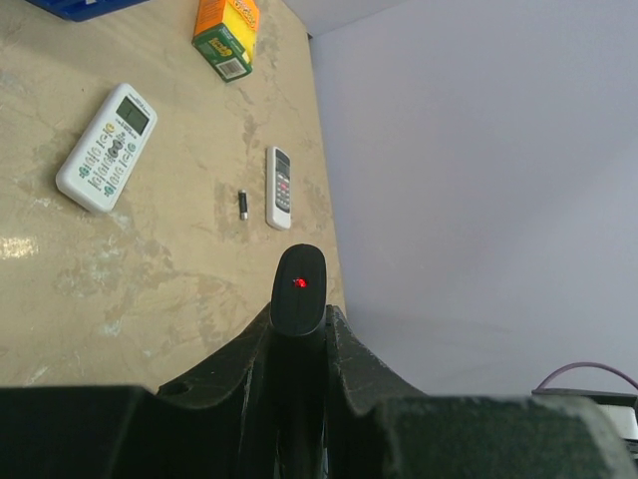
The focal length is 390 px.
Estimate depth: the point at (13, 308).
~27.7 centimetres.
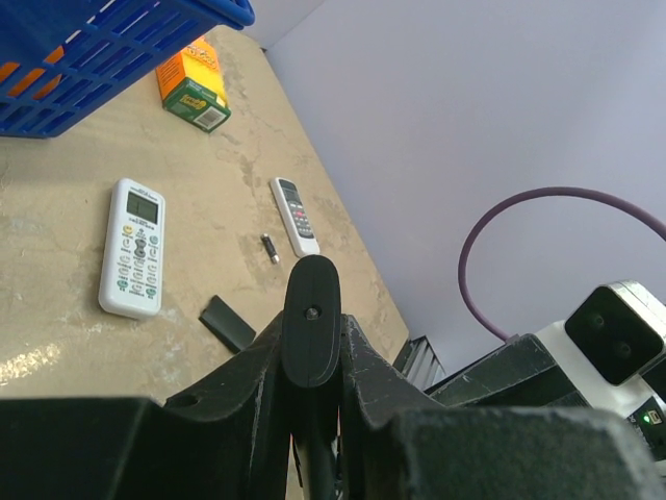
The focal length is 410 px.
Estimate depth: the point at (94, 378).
~29.3 centimetres.
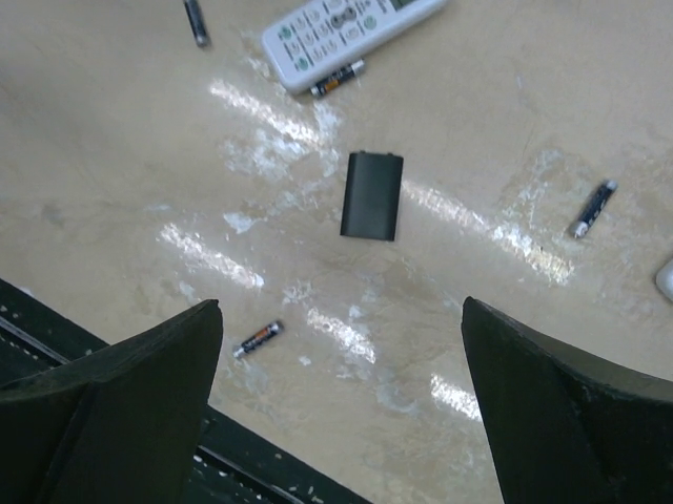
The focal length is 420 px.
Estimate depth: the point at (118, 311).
~33.1 centimetres.
